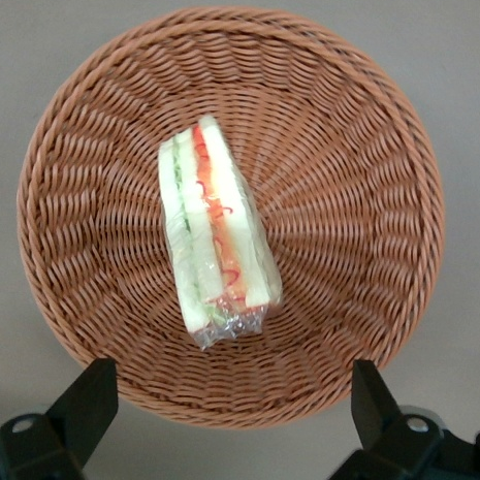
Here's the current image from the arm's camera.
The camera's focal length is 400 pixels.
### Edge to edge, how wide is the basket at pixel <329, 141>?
28.7cm.

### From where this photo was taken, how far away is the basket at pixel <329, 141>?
30.4cm.

